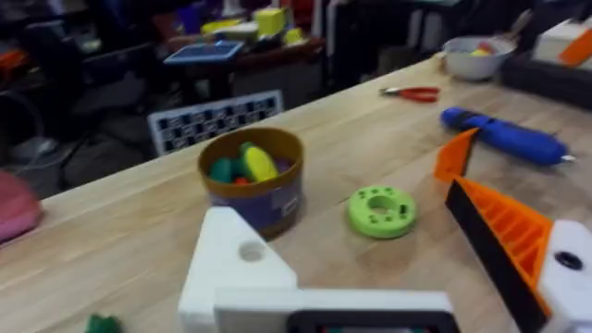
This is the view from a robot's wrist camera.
depth to the blue screwdriver: 21.5 in.
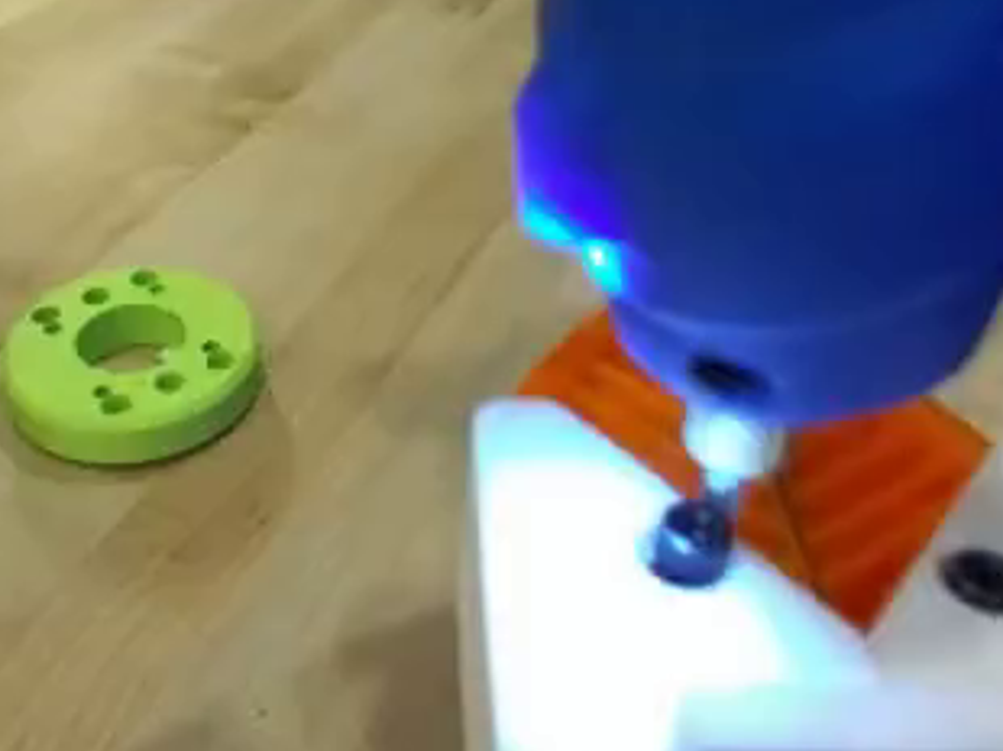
depth to the lime-green disc: 16.8 in.
